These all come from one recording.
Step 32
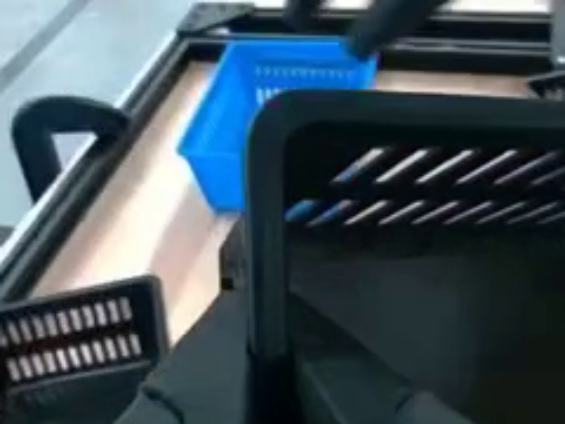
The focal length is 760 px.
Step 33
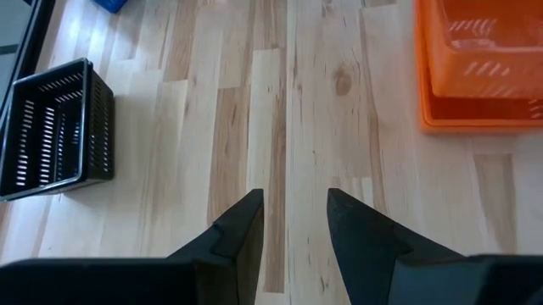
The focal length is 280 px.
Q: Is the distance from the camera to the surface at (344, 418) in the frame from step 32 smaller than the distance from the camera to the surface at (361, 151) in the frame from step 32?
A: Yes
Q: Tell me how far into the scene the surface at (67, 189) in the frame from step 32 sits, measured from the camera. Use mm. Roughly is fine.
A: 522
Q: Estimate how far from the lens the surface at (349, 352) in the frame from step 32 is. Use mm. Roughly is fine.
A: 86
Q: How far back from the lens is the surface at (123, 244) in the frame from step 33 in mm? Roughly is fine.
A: 312
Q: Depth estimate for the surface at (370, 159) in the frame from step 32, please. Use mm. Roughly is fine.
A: 122
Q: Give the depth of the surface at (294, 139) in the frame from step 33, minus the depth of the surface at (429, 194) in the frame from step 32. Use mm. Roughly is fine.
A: 157
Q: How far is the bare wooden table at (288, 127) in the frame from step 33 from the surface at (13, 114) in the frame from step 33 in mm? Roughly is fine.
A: 331
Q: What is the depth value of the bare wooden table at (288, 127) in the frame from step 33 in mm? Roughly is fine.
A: 305
